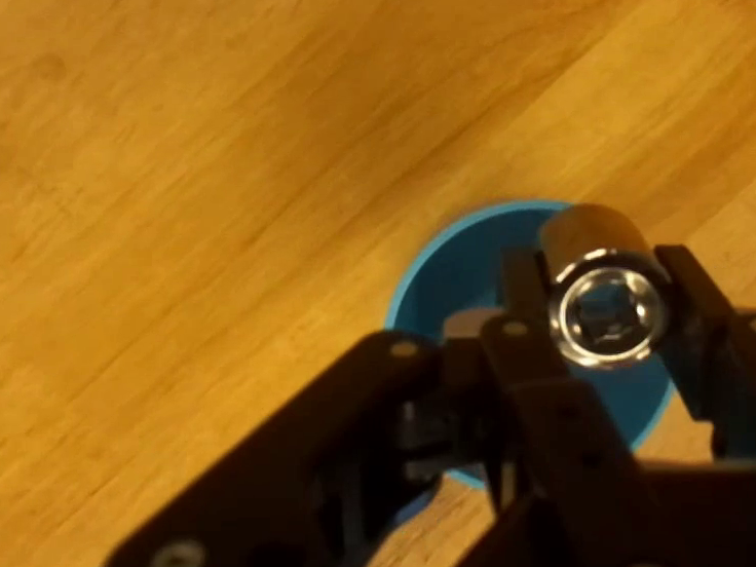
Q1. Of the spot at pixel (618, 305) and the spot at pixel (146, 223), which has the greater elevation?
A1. The spot at pixel (618, 305)

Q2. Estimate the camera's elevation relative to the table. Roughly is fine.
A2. About 0.26 m

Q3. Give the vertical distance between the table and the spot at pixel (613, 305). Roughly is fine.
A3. About 0.11 m

